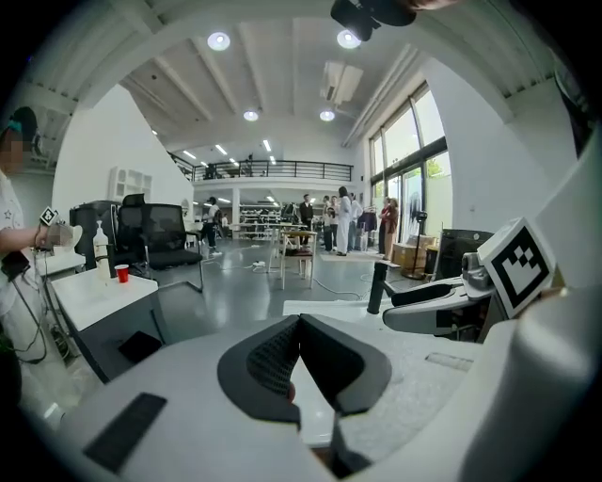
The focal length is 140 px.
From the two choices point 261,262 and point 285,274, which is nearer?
point 285,274

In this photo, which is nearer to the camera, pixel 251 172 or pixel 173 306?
pixel 173 306

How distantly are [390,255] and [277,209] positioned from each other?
485.5cm

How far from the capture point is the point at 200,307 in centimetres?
109.9

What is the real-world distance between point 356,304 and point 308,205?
4.080 metres

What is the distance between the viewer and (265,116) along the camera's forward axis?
510.8cm

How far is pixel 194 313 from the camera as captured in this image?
992 millimetres

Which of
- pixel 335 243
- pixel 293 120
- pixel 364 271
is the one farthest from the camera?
pixel 293 120

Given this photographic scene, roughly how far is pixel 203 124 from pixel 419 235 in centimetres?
918.6

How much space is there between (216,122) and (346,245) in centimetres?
783.0

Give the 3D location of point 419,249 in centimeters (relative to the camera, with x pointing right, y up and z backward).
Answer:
(222.3, -15.3, -216.9)

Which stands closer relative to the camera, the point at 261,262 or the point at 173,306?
the point at 173,306

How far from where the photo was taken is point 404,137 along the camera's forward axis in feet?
9.500

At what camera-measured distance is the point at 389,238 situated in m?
3.072

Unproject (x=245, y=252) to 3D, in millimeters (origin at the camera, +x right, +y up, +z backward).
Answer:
(-1365, -305, -3454)

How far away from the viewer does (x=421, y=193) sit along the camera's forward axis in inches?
102.38

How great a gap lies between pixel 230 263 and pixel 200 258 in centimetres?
134.4

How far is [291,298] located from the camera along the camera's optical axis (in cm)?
142.6

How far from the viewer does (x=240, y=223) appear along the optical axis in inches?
228.10

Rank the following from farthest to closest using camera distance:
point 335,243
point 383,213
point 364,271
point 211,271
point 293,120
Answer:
point 293,120 → point 335,243 → point 383,213 → point 364,271 → point 211,271

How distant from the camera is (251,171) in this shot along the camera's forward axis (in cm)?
579.4

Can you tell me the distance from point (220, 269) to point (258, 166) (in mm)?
5312

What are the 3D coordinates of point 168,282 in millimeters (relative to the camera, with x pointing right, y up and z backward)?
(-1694, -550, -1423)
